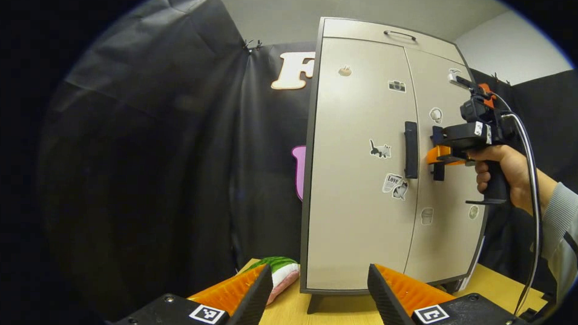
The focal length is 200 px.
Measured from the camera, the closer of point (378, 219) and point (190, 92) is point (378, 219).
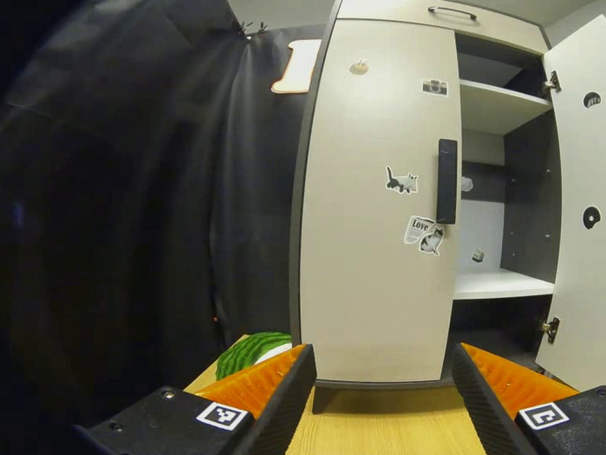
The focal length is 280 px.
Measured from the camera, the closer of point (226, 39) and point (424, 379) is point (424, 379).
